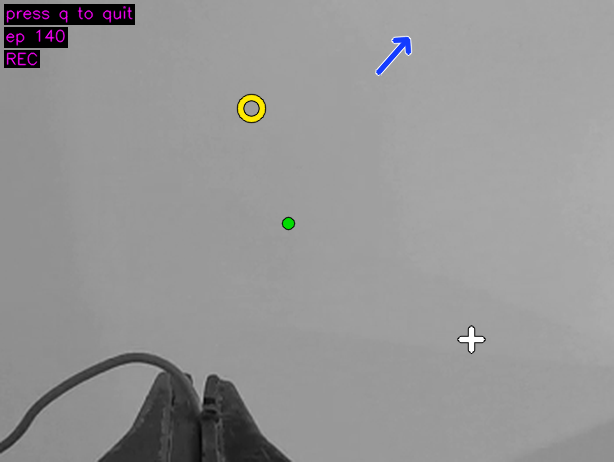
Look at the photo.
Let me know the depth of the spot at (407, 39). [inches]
16.5
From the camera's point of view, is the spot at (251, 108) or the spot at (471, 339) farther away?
spot at (471, 339)
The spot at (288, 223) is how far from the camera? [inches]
16.4
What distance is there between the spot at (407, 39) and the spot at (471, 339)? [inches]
10.5
